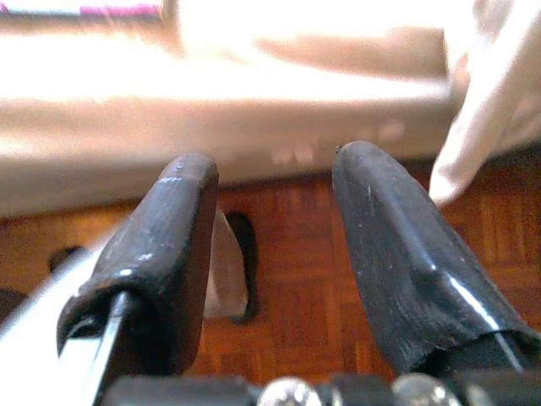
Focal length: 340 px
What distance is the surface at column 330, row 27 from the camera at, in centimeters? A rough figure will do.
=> about 21 centimeters
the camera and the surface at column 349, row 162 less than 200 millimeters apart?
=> yes
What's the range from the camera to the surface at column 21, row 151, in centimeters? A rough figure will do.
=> about 24 centimeters
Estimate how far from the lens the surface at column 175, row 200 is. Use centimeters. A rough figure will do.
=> about 7 centimeters
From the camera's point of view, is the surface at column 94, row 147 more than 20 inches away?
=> no
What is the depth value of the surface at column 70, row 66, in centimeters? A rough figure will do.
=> about 21 centimeters
